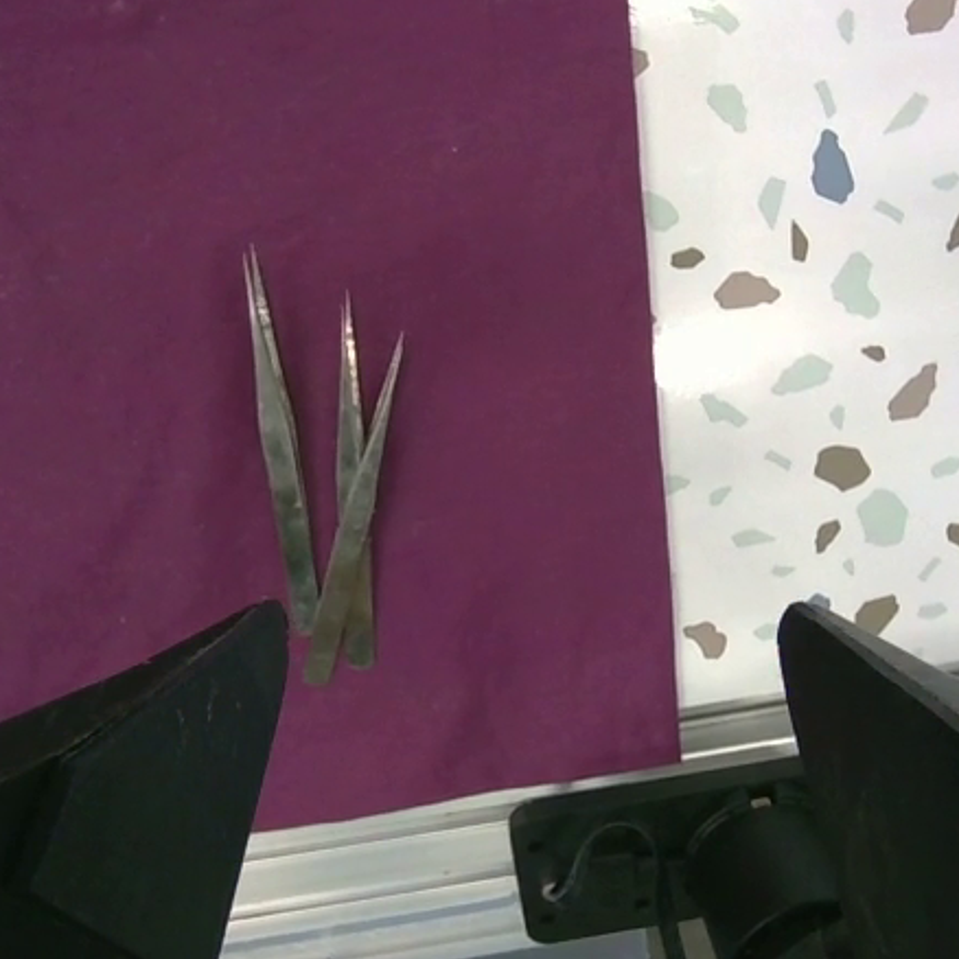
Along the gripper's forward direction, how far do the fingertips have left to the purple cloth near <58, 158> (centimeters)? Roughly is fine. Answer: 15 centimeters
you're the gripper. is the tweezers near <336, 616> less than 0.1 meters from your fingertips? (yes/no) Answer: No
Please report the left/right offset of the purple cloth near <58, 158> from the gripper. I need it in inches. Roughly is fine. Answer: 5 inches to the left
